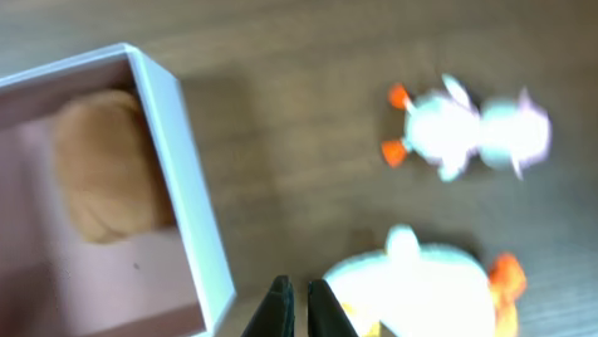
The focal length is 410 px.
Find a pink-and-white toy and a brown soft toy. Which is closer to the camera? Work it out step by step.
Pink-and-white toy: at (452, 132), depth ≈ 30.6 cm
Brown soft toy: at (106, 160), depth ≈ 27.2 cm
Depths: 27.2 < 30.6
Closer to the camera: brown soft toy
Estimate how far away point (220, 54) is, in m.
0.353
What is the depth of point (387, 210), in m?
0.344
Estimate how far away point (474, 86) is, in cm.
35.4
